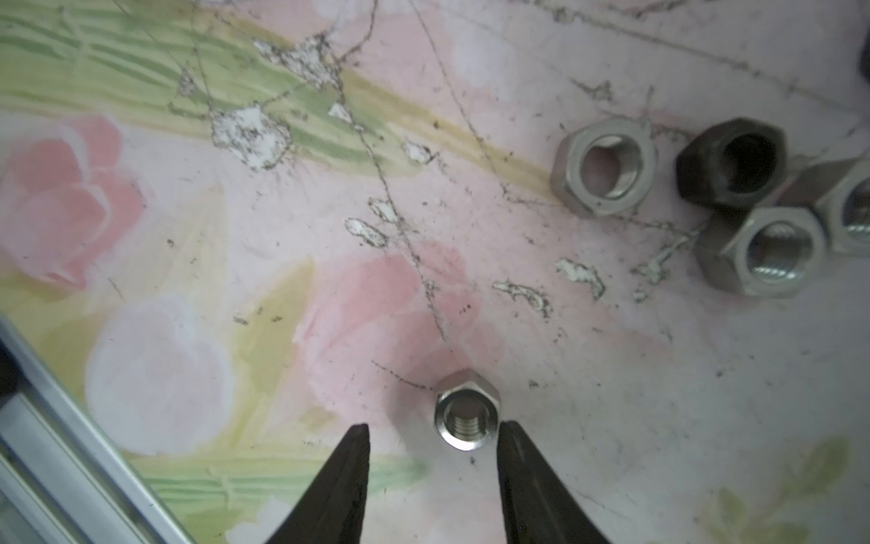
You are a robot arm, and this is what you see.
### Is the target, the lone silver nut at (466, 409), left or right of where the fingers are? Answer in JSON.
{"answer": "right"}

